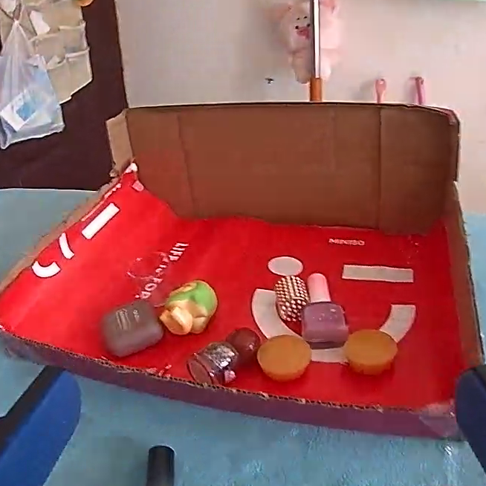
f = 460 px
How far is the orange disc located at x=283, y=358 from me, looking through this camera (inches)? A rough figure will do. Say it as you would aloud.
twelve inches
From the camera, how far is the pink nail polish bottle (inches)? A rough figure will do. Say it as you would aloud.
thirteen inches
